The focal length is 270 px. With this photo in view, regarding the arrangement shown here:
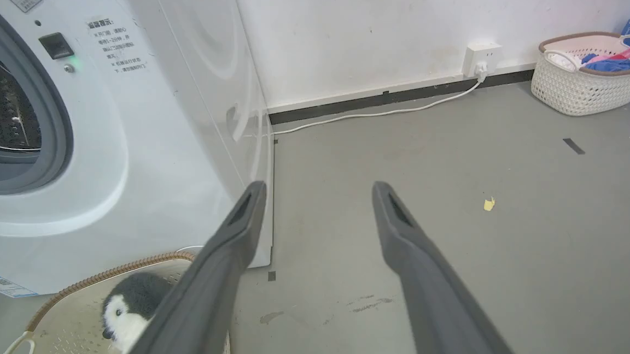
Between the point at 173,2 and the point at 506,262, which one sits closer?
the point at 173,2

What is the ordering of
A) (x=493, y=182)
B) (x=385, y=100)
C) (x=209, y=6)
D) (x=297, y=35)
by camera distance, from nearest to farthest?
(x=209, y=6), (x=493, y=182), (x=297, y=35), (x=385, y=100)

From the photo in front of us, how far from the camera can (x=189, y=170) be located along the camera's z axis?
1.121 feet

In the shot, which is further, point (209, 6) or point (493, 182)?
point (493, 182)

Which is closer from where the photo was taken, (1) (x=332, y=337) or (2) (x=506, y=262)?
(1) (x=332, y=337)

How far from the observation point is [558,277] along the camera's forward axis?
48.3 cm

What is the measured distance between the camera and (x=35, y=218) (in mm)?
406

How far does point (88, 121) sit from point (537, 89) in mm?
1158

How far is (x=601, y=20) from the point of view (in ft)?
2.63

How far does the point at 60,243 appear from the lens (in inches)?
16.85

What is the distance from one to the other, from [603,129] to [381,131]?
0.62m

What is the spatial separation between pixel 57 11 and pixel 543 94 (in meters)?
1.14

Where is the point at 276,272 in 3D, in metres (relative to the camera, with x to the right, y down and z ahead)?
(-0.082, 0.202, 0.565)

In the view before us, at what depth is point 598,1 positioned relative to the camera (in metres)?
0.76

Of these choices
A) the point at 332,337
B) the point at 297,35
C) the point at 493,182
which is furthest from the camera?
the point at 297,35

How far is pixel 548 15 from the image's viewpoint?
2.564 feet

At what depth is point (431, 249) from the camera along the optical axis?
81mm

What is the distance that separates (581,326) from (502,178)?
342mm

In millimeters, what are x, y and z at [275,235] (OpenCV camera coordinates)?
(-94, 138, 632)

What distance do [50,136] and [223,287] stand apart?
38.8 centimetres

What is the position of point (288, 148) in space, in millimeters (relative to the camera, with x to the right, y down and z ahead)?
(-86, -95, 859)

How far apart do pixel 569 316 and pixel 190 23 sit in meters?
0.74

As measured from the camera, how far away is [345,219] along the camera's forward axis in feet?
2.09
